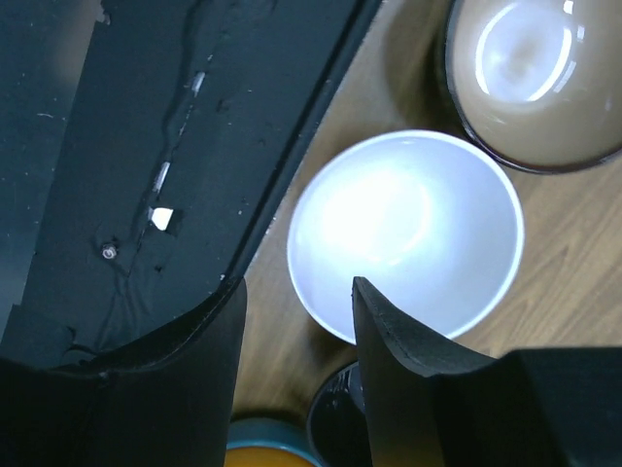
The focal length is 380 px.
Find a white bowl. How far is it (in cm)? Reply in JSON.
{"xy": [413, 211], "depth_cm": 23.6}
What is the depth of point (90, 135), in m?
0.225
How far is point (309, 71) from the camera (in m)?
0.217
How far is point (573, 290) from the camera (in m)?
0.265
